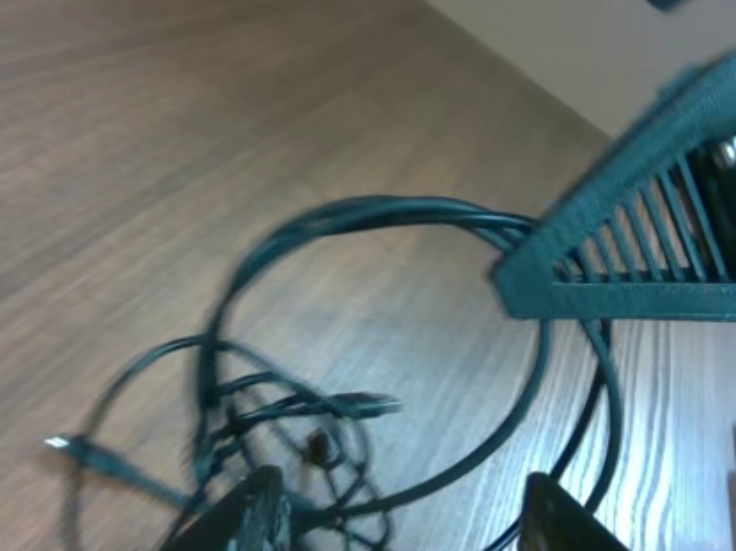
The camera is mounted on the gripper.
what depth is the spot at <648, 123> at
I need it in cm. About 13.2 centimetres from the camera.
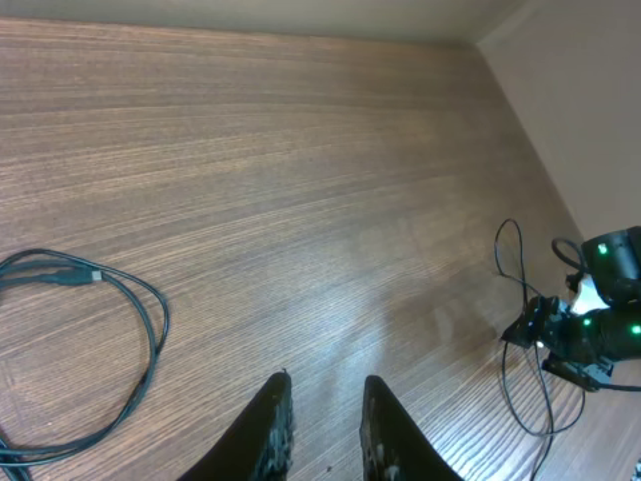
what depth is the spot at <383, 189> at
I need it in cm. About 57.1 centimetres from the camera.
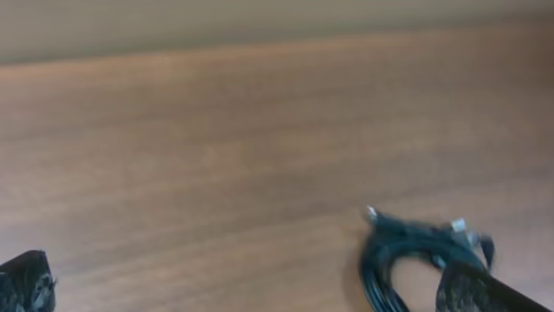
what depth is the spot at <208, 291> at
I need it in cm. About 34.3 centimetres from the camera.
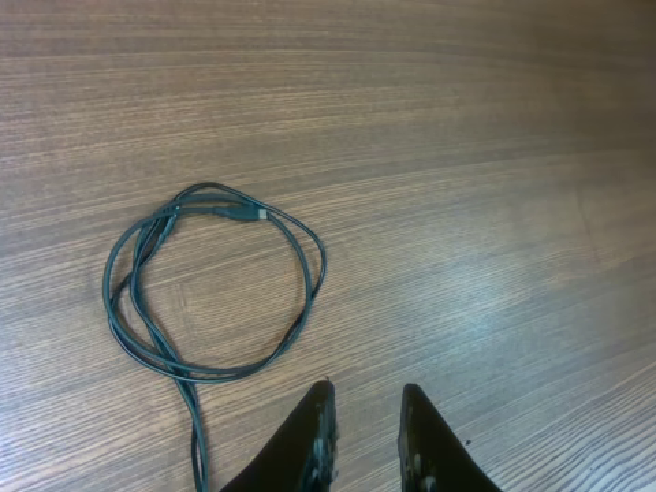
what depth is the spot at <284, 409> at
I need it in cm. About 33.2 centimetres from the camera.
